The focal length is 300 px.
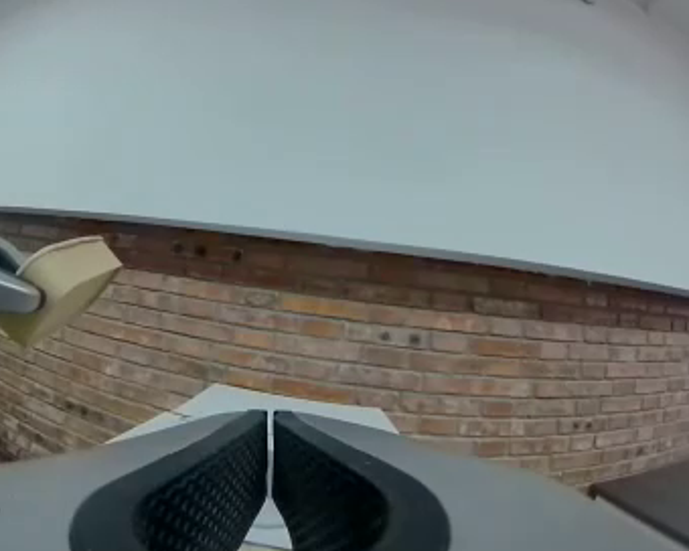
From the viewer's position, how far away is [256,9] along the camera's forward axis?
845 millimetres

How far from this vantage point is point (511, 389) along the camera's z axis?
0.896 m

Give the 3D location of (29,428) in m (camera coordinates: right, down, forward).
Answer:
(-1.132, 0.612, 0.709)

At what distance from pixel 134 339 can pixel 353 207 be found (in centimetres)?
77.8

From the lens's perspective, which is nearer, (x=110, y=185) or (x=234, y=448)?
(x=234, y=448)

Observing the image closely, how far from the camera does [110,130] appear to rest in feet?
2.421

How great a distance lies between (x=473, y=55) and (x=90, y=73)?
1400mm

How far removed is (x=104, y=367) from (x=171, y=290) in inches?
14.07

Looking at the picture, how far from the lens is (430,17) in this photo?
91.2 centimetres

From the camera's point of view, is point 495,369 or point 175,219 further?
point 495,369

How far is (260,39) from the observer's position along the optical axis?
2.704 ft

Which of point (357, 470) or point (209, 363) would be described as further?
point (209, 363)

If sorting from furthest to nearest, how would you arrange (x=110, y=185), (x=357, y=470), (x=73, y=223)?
(x=73, y=223) > (x=110, y=185) > (x=357, y=470)

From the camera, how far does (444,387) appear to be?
34.62 inches

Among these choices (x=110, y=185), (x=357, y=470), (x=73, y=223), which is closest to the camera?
(x=357, y=470)

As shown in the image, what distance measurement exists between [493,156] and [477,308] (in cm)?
44.6

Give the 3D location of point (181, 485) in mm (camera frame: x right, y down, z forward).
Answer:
(-35, 49, 56)

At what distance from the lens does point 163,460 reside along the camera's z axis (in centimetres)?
6.0

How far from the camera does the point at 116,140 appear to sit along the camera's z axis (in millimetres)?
736

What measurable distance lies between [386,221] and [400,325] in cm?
30.6

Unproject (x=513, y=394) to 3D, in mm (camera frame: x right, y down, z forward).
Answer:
(529, 363, 895)

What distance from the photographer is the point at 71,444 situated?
0.728 metres

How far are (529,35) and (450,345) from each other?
1211 mm
